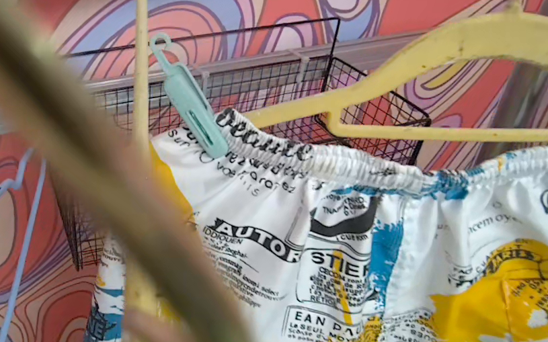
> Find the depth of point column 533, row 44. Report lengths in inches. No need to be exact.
11 inches
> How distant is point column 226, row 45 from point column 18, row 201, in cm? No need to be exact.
31 centimetres
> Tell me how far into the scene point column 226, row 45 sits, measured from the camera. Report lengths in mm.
560 millimetres
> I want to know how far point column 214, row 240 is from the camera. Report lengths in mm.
294 millimetres
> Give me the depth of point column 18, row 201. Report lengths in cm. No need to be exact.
49 centimetres
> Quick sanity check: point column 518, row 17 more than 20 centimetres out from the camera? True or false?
true
